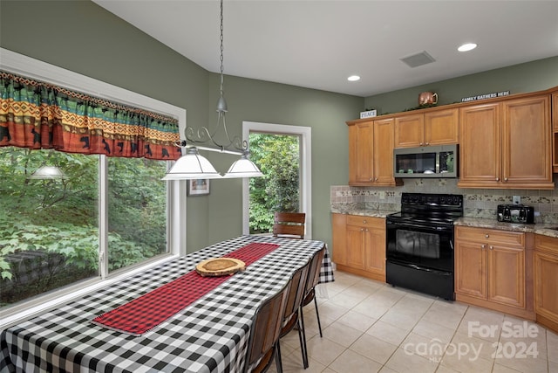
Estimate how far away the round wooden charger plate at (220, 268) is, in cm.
191.0
